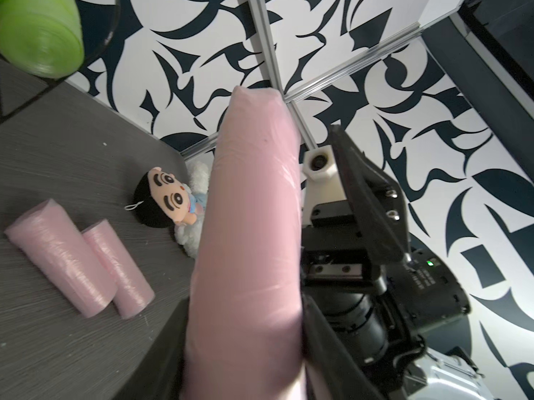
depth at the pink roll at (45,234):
0.274 meters
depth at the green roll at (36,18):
0.148 meters
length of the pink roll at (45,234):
0.141 meters
